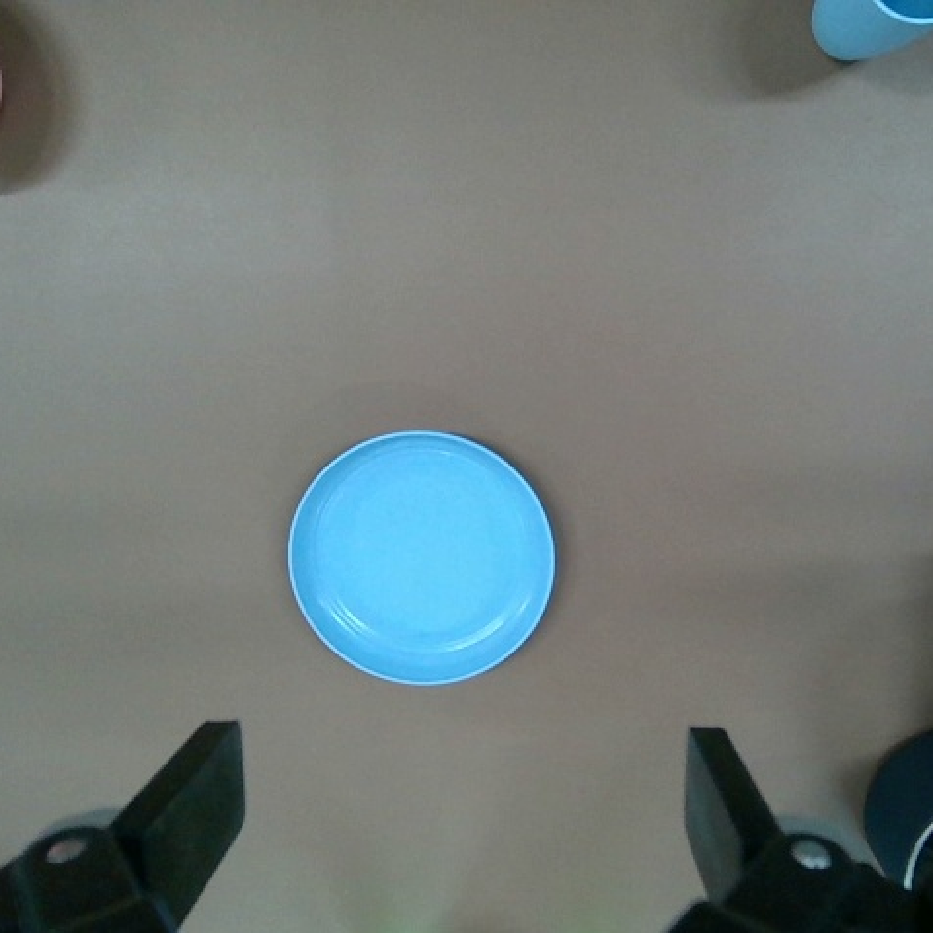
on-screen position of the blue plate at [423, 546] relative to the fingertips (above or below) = above
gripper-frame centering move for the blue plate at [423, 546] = left 6.0 centimeters, then down 4.6 centimeters
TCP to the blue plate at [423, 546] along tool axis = 40.9 centimeters
